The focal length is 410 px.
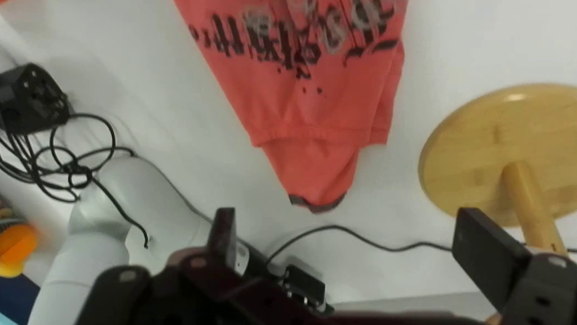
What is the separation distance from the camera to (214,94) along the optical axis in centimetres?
39.4

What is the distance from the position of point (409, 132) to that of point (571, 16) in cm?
14.3

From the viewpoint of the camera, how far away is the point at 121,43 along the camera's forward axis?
36.7 centimetres

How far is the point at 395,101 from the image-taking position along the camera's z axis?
1.199 feet

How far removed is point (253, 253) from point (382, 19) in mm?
376

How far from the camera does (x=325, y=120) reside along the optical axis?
342 mm

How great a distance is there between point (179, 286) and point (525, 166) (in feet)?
1.159

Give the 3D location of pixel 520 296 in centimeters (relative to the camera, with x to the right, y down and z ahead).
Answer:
(5.3, 3.1, 9.5)

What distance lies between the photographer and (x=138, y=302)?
3.81 inches

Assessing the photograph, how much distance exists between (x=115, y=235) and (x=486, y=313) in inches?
18.61

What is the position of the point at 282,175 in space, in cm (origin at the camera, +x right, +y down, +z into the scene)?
(-0.7, 1.2, 39.3)

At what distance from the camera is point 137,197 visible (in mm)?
436

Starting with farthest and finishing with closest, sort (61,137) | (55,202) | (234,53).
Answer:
(55,202)
(61,137)
(234,53)

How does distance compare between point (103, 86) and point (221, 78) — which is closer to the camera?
point (221, 78)

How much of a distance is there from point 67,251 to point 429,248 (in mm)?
410

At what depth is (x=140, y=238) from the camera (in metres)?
0.464

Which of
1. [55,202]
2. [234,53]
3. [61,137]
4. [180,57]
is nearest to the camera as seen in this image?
[234,53]

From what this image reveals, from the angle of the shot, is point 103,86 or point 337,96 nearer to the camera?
point 337,96

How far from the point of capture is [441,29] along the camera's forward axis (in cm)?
31.9

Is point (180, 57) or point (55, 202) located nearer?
point (180, 57)

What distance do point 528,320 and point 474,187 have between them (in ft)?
1.122

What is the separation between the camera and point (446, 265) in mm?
524

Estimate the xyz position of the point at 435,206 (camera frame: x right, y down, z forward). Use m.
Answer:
(0.160, 0.048, 0.452)
